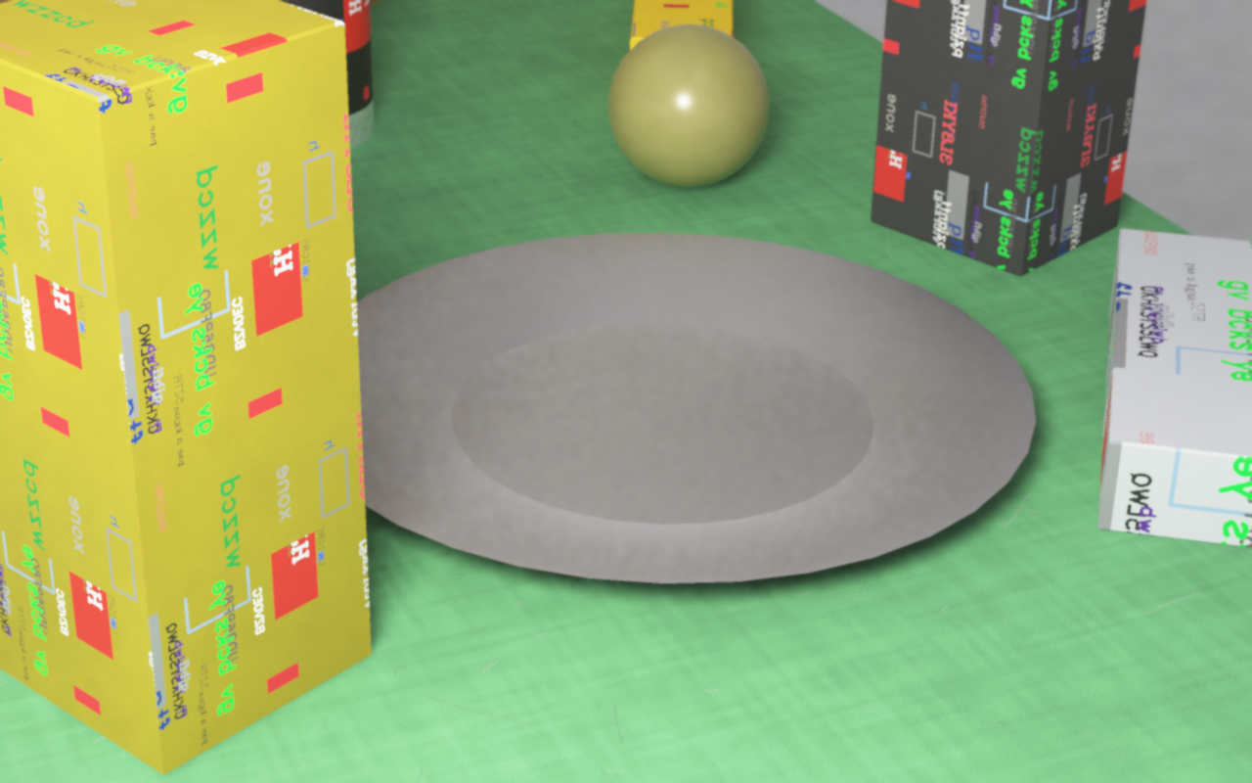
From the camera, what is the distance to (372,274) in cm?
86.7

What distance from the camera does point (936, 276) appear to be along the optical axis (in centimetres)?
87.4

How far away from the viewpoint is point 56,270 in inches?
21.29

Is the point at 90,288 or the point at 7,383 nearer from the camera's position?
the point at 90,288

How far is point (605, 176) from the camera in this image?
37.64 inches

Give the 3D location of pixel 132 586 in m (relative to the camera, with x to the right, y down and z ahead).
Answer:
(-0.124, 0.049, 0.569)

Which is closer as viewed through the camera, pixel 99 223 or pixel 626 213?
pixel 99 223

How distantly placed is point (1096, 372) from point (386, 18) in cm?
47.0

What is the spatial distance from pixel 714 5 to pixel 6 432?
52.1 centimetres

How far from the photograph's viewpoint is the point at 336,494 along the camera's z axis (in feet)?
1.997

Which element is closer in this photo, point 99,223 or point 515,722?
point 99,223

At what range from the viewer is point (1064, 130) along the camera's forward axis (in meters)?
0.860

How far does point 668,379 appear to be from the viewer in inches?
30.95

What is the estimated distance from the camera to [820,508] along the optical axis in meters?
0.704

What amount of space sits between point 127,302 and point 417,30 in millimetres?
606

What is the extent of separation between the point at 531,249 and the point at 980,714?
301 millimetres

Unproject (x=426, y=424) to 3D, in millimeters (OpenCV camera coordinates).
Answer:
(-66, 11, 749)
